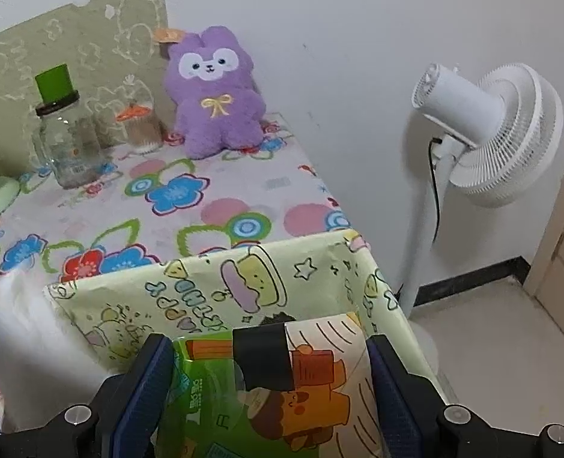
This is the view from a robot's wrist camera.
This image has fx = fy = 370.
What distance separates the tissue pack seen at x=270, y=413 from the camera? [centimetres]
9.5 centimetres from the camera.

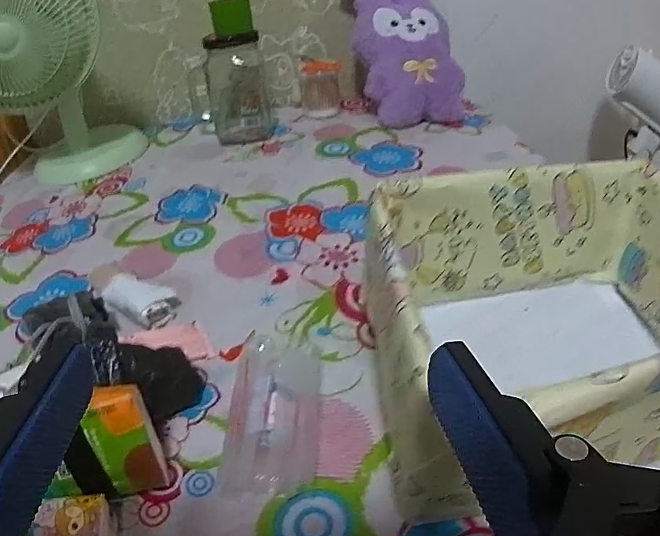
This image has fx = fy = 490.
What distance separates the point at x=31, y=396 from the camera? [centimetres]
8.1 centimetres from the camera.

